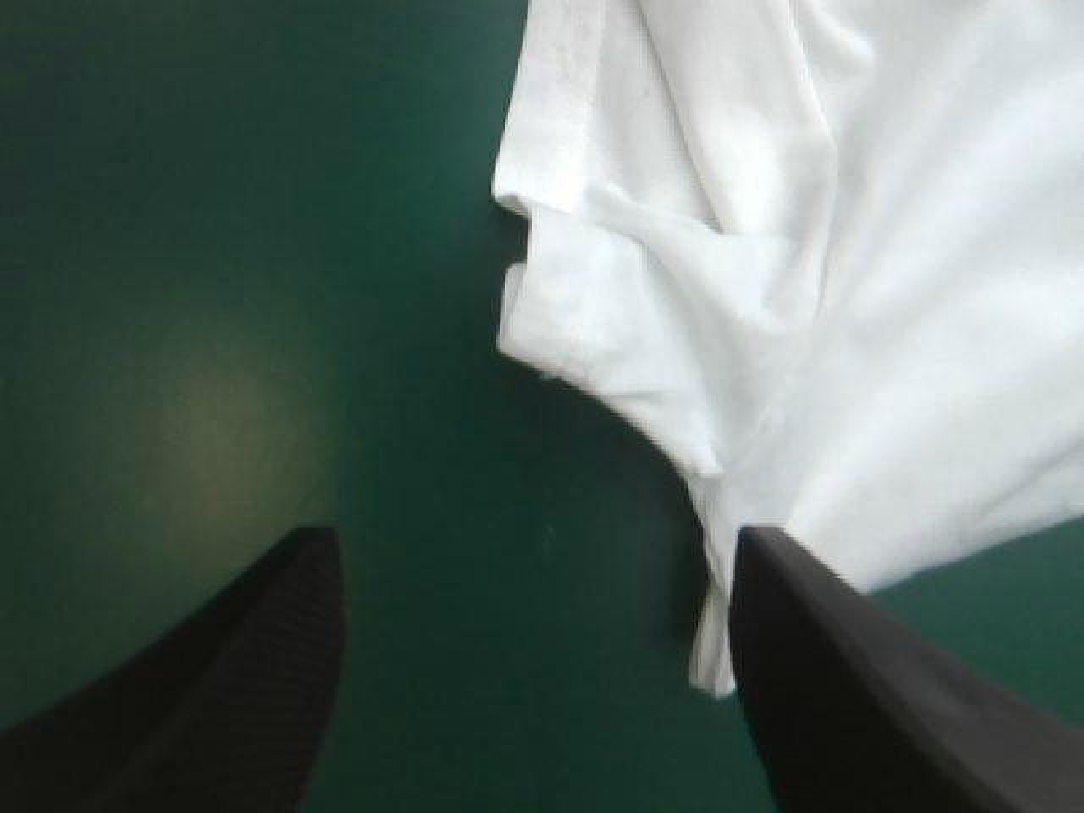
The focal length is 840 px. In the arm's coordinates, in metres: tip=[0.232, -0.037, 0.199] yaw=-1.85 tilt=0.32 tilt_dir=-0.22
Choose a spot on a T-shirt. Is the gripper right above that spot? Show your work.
T-shirt: pixel (815, 253)
Spot straight below the gripper: (548, 457)
Gap right in the picture ~ 0.075 m
Gap up in the picture ~ 0.056 m
Picture right, in the arm's axes = (cos(yaw), sin(yaw)) = (cos(-1.85), sin(-1.85)) = (-0.276, -0.961)
Picture up, in the arm's axes = (-sin(yaw), cos(yaw)) = (0.961, -0.276)
Move = gap right * picture right + gap up * picture up = 0.075 * (-0.276, -0.961) + 0.056 * (0.961, -0.276) = (0.033, -0.088) m
Target = tip + move = (0.232, -0.037) + (0.033, -0.088) = (0.265, -0.125) m
Length of the move = sqrt(0.033**2 + (-0.088)**2) = 0.094 m
Lined up (within 0.02 m)? 0.094 >= 0.02, so no
